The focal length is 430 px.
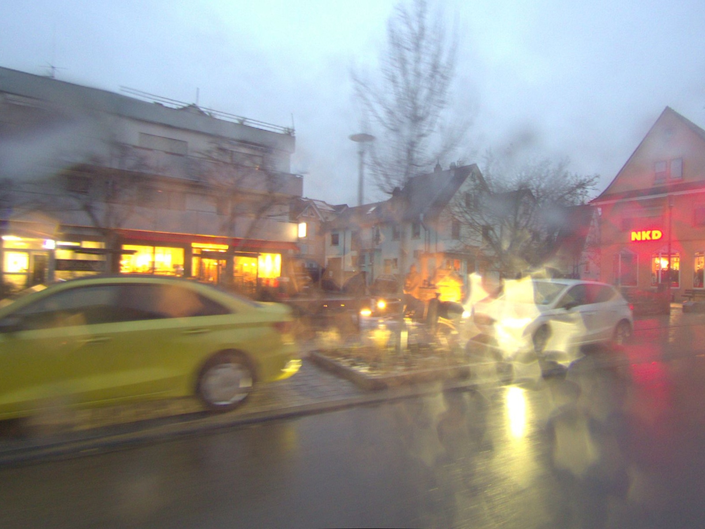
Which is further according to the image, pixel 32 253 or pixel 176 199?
pixel 176 199

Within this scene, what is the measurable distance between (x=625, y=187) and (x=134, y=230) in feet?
108

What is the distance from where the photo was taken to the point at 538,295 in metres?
9.78

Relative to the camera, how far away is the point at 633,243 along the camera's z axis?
31023 millimetres

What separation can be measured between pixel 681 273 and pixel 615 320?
25.5 metres

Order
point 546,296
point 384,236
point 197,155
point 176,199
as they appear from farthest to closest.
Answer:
1. point 384,236
2. point 176,199
3. point 197,155
4. point 546,296

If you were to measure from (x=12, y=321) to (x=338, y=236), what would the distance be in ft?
146

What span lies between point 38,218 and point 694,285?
37.6 meters

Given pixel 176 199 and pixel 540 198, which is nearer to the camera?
pixel 540 198

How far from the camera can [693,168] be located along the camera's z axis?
28085 mm

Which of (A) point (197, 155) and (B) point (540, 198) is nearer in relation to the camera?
(A) point (197, 155)

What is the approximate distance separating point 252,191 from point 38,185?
10.4 meters

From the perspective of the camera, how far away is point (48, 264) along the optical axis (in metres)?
21.7

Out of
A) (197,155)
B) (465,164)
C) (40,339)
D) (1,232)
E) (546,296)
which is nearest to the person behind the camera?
(40,339)

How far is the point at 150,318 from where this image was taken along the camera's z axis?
451 cm

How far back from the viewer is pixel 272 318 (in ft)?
16.8

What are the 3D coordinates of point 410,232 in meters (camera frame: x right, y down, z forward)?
(5.14, -2.68, 37.76)

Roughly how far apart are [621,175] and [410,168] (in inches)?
1260

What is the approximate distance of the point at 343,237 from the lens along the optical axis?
47.3 m

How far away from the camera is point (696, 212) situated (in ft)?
102

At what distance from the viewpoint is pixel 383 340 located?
25.0 feet

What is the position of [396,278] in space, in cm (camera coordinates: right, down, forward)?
(74, 23, 727)

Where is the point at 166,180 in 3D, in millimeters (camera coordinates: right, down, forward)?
(-10140, -4431, 24303)
